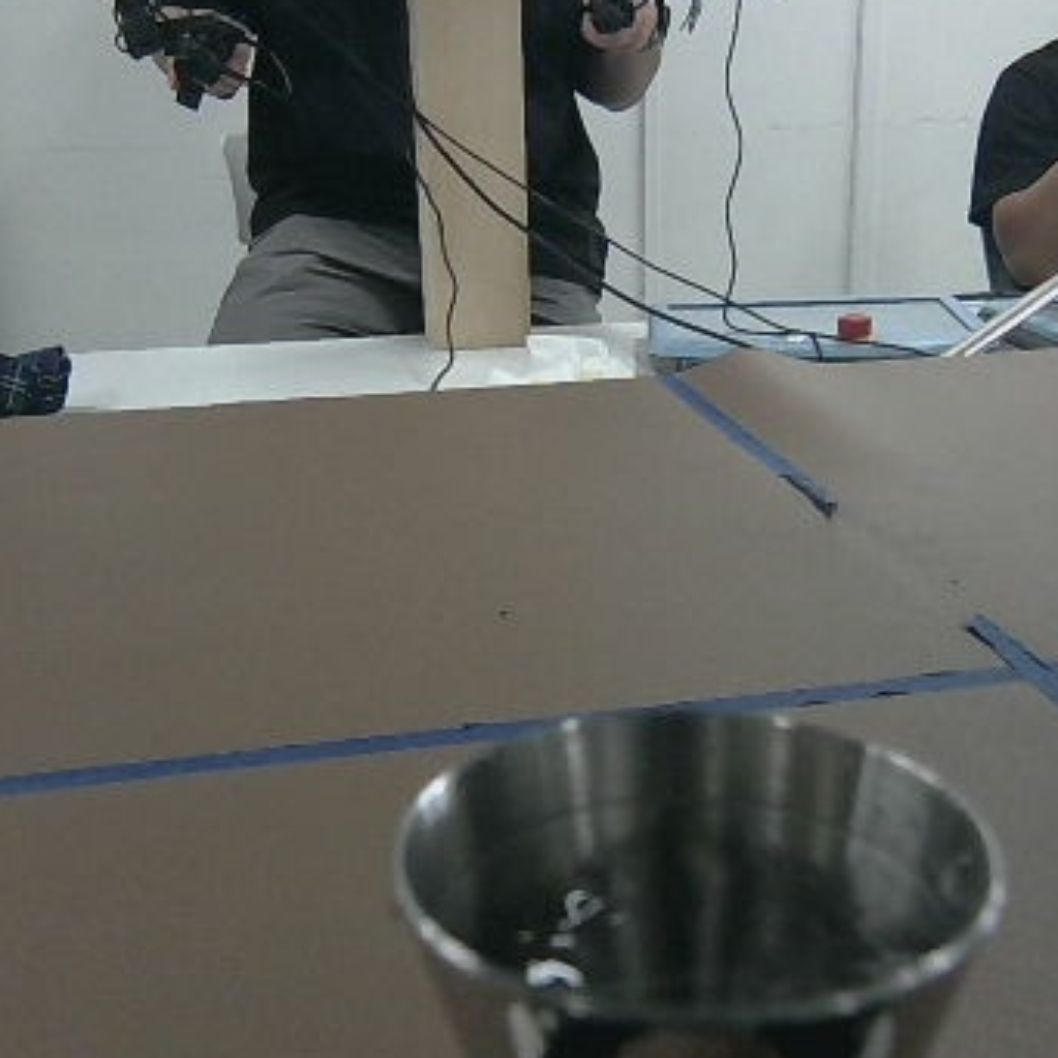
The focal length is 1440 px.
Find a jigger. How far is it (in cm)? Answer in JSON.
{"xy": [702, 929], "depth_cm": 13.4}
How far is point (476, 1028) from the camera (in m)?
0.120
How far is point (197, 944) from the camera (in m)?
0.302
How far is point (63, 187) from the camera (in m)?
2.427
